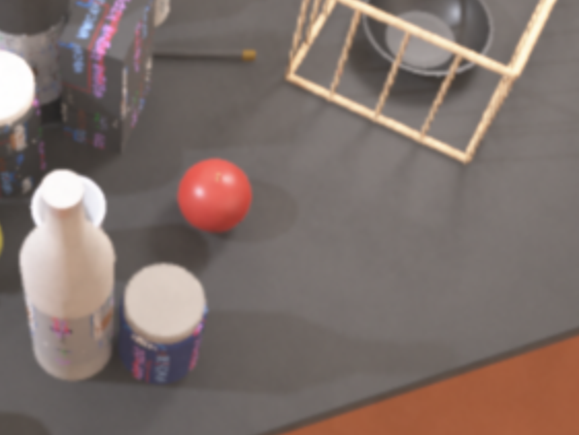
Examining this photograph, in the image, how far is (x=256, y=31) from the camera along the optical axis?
1.252 metres

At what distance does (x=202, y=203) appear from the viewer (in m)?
1.073

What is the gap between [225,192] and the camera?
1.074 meters

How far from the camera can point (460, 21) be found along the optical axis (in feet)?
4.208

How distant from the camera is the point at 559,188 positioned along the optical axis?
3.969 ft

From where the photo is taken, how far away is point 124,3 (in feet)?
3.404

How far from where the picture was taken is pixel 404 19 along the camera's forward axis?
1284 mm

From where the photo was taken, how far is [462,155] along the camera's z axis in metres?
1.202
